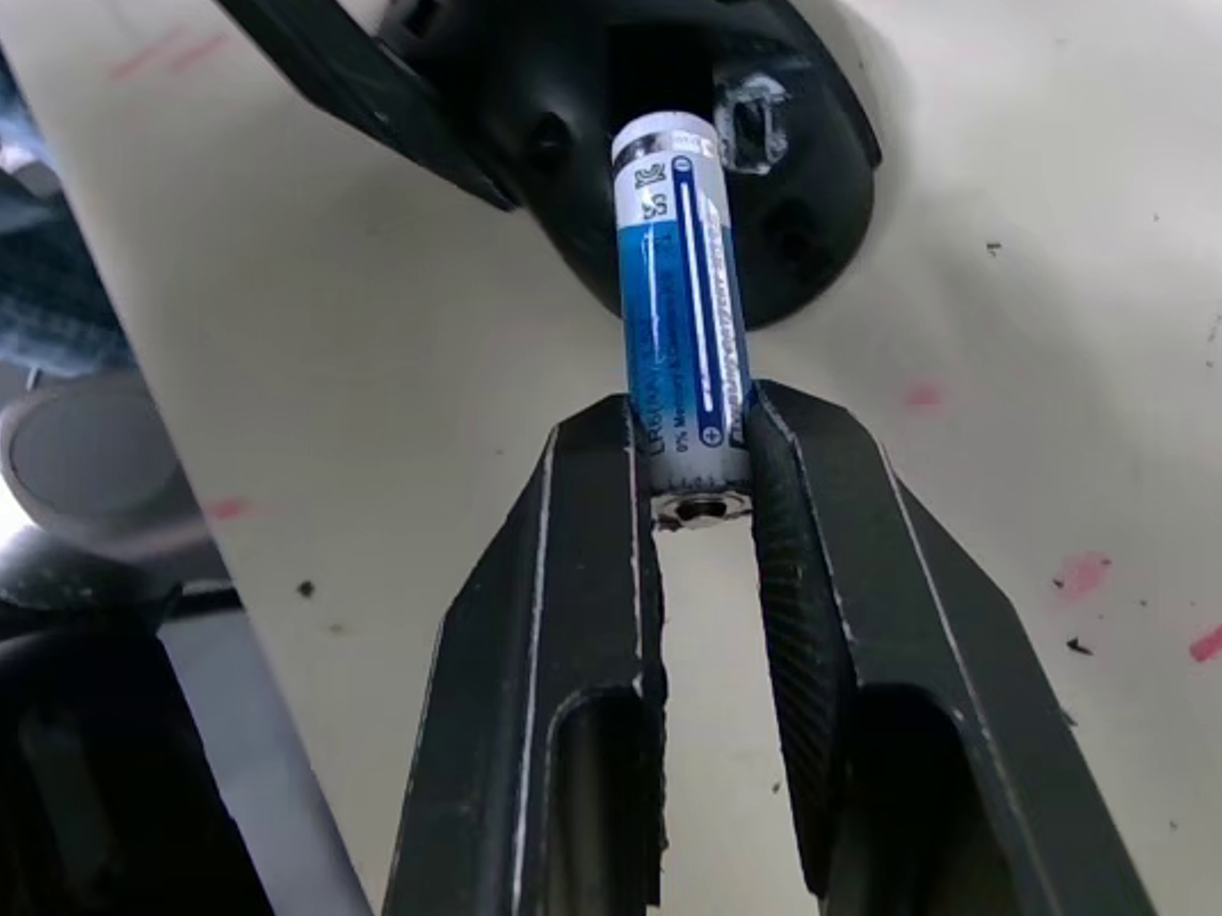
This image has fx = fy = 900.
What depth does the camera see the blue-and-silver battery at in millimeters? -> It's 103 millimetres away.
Does the blue-and-silver battery measure wider than 30 millimetres across? -> no
